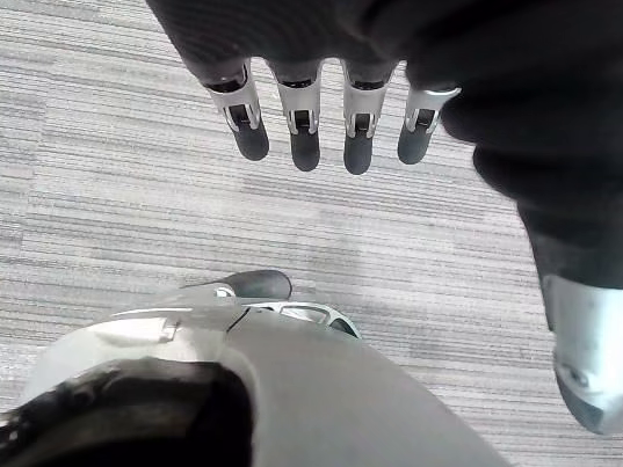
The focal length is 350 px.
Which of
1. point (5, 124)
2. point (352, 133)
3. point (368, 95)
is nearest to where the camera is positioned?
point (368, 95)

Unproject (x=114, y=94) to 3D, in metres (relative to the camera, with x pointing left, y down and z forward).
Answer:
(0.295, -0.209, 0.577)

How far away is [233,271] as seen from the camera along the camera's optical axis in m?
0.573

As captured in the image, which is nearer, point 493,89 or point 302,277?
point 493,89

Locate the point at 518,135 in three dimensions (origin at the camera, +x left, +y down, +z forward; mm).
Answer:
(-37, -17, 60)

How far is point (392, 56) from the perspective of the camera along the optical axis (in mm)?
70

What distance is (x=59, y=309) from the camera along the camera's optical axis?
56.5cm

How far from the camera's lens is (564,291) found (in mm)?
76

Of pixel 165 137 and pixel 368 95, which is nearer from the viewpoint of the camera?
pixel 368 95

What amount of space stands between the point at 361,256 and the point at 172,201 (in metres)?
0.310

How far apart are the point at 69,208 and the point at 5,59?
0.782ft

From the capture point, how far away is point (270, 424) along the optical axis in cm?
10.5

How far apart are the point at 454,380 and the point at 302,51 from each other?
0.638 m

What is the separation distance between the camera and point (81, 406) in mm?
112

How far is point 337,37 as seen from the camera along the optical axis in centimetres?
7.8

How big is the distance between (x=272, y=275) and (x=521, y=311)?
1.451 feet

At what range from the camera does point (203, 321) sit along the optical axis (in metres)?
0.155

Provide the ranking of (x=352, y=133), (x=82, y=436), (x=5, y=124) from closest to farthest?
(x=82, y=436) → (x=352, y=133) → (x=5, y=124)

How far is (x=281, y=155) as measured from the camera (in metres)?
0.584

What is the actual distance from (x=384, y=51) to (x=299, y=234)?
515mm

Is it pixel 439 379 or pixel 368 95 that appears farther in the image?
pixel 439 379

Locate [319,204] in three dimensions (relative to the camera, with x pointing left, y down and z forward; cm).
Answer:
(-1.5, -4.7, 58.3)

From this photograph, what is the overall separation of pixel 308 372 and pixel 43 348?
613 millimetres
